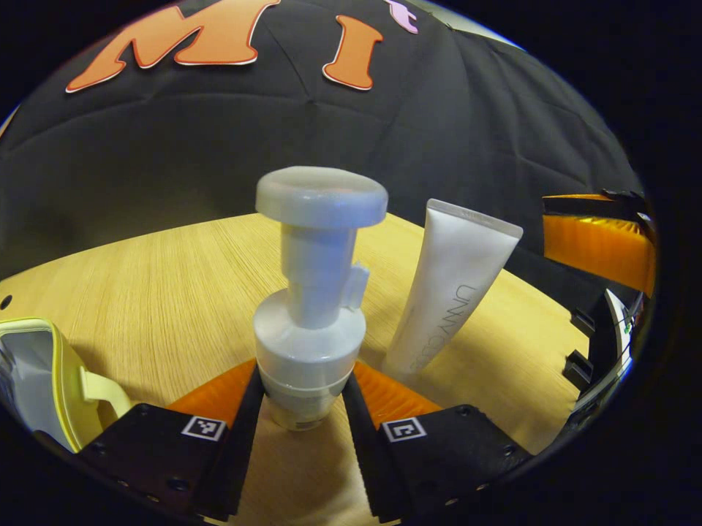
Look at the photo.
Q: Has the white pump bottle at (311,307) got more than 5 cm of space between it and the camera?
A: Yep.
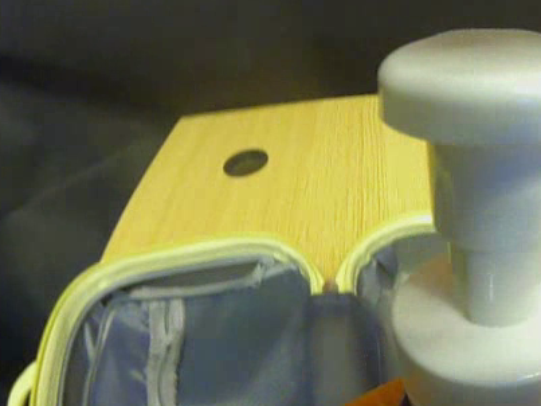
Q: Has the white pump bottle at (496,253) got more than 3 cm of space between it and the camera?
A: Yep.
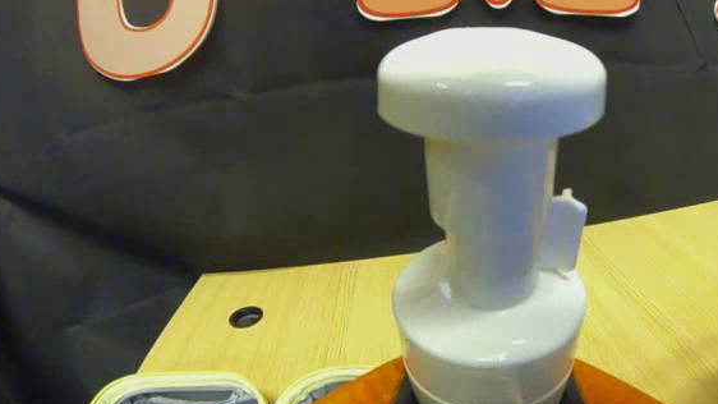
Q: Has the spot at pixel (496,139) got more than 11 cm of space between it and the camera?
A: Nope.
